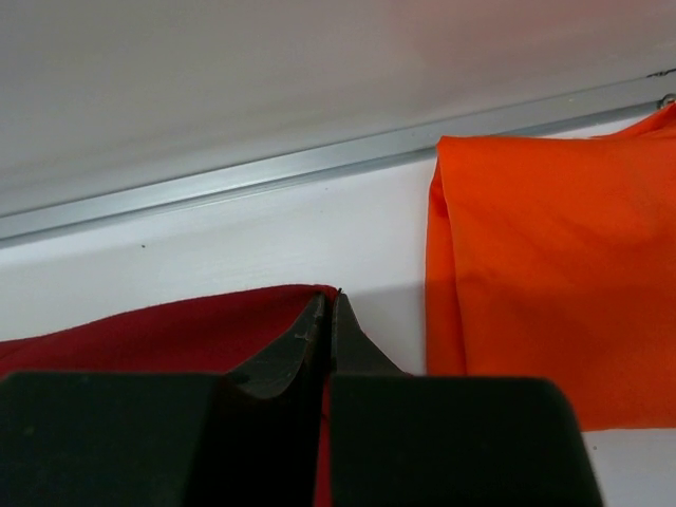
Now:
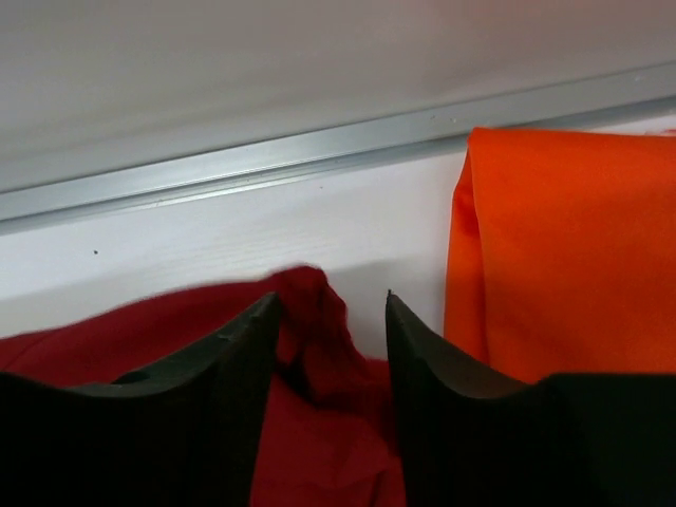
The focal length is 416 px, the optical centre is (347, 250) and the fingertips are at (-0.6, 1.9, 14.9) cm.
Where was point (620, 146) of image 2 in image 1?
[555, 148]
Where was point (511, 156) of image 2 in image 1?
[469, 156]
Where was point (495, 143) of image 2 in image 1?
[459, 148]
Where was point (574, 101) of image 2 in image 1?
[522, 117]
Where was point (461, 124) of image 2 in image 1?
[436, 137]
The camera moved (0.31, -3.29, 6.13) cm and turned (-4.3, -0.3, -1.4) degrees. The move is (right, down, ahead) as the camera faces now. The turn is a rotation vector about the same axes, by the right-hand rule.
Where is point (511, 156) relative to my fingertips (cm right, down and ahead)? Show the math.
In image 1: (469, 156)
Lens distortion: small
Without the rotation = (469, 156) rotated by (4.3, 0.3, 1.4) degrees = (477, 126)
Parallax in x = 477 - 511 = -34 px
Pixels from centre = 477 - 347 = 130 px
Depth = (focal length × move right - pixels from centre × move ahead) / parallax = (416 × 0.31 - 130 × 6.13) / (-34) = (128.96 - 796.9) / (-34) = -667.94 / (-34) = 19.6 cm
Right of the camera = (x - centre x) × depth / focal length = (511 - 347) × 19.6 / 416 = 7.7 cm
Down from the camera = (y - centre y) × depth / focal length = (156 - 250) × 19.6 / 416 = -4.4 cm
From the fingertips = (right, down, depth) - fingertips = (7.7, -4.4, 19.6) - (-0.6, 1.9, 14.9) = (8.3, -6.3, 4.7) cm
Would the fingertips close on that exact spot? no
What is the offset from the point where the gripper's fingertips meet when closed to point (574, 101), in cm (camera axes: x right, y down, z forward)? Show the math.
In image 1: (522, 117)
Lens distortion: small
Without the rotation = (522, 117) rotated by (4.3, 0.3, 1.4) degrees = (533, 86)
Parallax in x = 533 - 574 = -41 px
Pixels from centre = 533 - 347 = 186 px
Depth = (focal length × move right - pixels from centre × move ahead) / parallax = (416 × 0.31 - 186 × 6.13) / (-41) = (128.96 - 1140.18) / (-41) = -1011.22 / (-41) = 24.7 cm
Right of the camera ≈ 13.7 cm
Down from the camera ≈ -8.9 cm
From the fingertips = (right, down, depth) - fingertips = (13.7, -8.9, 24.7) - (-0.6, 1.9, 14.9) = (14.3, -10.8, 9.8) cm
Would the fingertips close on that exact spot? no
